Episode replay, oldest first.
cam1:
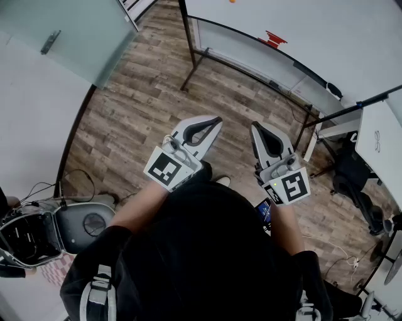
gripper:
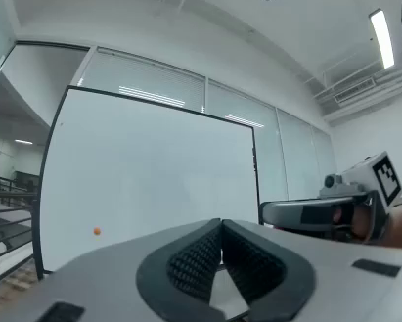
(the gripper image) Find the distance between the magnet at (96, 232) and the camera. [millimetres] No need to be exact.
586 millimetres

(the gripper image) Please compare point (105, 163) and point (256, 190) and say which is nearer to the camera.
point (105, 163)

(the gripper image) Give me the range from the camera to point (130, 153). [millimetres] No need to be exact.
706 millimetres

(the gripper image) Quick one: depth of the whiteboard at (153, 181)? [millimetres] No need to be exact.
733 millimetres

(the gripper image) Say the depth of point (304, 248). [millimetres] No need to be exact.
60 millimetres

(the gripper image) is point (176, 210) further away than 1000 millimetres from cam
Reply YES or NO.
NO

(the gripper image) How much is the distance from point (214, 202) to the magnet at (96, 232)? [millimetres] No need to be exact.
619 millimetres

